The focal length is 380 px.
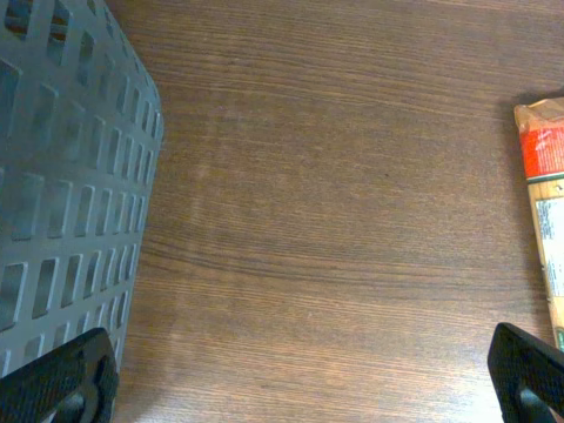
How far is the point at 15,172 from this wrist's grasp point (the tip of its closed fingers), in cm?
14.9

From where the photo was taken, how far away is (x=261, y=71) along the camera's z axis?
1.163 feet

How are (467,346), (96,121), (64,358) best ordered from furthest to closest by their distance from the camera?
(467,346) → (96,121) → (64,358)

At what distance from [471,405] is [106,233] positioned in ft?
1.093

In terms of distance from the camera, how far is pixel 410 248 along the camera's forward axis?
13.21 inches

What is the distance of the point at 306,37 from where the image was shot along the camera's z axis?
354 millimetres

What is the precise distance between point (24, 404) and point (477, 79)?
0.386m

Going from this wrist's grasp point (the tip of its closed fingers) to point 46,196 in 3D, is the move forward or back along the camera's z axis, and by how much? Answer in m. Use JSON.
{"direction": "forward", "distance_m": 0.099}

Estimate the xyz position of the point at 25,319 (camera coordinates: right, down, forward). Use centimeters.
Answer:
(-12.4, 5.2, 19.1)

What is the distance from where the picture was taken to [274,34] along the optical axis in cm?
35.6

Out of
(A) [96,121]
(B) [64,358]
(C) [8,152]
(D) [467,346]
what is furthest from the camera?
(D) [467,346]

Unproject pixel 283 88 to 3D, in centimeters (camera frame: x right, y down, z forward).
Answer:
(0.2, -11.3, 35.2)

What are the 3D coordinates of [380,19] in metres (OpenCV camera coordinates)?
(0.092, -0.180, 0.350)

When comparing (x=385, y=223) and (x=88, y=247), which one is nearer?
(x=88, y=247)

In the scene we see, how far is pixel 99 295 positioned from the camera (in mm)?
274

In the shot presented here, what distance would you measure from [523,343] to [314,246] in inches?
10.34

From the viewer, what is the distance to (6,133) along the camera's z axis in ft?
0.525

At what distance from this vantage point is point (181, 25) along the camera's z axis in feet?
1.188

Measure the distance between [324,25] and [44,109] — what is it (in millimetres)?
261

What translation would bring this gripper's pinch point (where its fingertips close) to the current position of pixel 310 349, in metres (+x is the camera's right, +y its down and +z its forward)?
(0.021, 0.088, 0.241)

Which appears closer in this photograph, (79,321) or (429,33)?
(79,321)

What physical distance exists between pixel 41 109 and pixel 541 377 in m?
0.209

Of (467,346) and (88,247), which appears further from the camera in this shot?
(467,346)

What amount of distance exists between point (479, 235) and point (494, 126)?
10.1 cm

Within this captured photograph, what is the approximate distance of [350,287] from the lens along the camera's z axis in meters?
0.337

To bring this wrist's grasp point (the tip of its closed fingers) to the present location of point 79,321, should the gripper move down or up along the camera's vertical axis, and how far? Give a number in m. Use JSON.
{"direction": "down", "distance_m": 0.036}

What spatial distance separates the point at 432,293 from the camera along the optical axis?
0.332 metres
